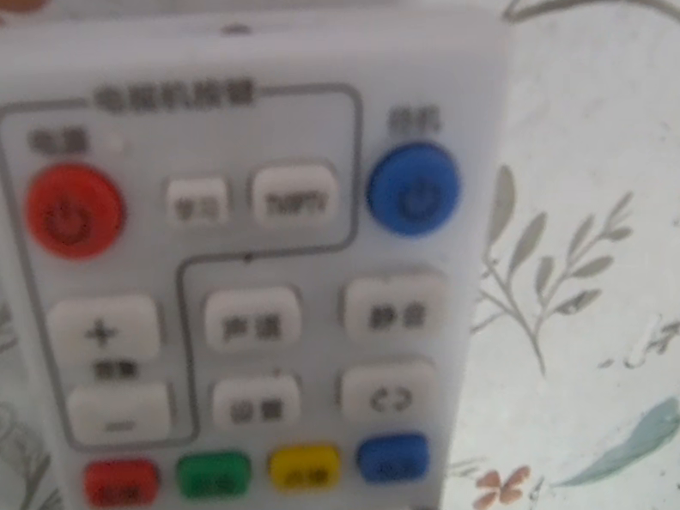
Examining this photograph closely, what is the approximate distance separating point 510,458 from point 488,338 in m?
0.03

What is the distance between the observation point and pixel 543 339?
103 millimetres

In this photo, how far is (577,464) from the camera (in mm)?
126

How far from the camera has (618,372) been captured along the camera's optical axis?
0.373 feet

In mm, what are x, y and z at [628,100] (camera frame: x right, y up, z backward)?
(38, 20, -83)

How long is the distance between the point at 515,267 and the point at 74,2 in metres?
0.07

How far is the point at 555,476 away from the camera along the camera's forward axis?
12.6 cm

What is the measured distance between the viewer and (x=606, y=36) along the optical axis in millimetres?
77

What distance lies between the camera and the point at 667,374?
4.67 inches

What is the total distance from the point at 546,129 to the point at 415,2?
26 mm

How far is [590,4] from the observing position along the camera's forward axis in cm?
7.4

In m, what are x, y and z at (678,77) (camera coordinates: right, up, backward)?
(0.045, 0.023, -0.084)

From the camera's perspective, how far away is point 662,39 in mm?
80

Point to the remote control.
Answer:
(232,288)
